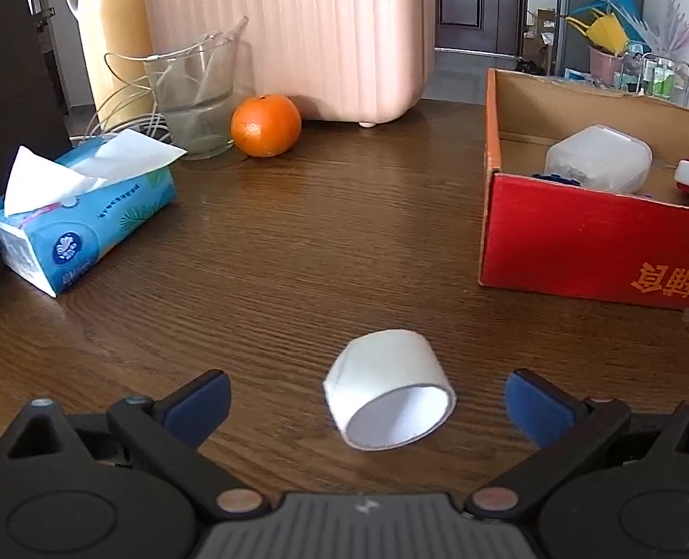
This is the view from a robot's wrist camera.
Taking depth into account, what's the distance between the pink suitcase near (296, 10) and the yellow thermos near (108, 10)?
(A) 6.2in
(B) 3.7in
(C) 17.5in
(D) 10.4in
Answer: (D) 10.4in
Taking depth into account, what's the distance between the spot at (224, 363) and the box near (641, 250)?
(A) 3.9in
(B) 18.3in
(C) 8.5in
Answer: (C) 8.5in
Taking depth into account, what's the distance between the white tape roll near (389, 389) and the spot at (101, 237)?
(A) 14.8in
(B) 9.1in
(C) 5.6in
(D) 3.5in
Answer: (B) 9.1in
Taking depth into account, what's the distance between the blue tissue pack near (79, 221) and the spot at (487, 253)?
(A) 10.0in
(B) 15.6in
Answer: (A) 10.0in
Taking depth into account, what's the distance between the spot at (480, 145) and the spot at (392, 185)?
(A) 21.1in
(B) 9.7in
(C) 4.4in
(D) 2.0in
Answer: (C) 4.4in
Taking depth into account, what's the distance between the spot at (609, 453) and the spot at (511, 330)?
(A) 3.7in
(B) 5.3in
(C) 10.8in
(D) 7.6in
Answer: (B) 5.3in
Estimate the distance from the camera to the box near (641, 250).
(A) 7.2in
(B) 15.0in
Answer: (A) 7.2in
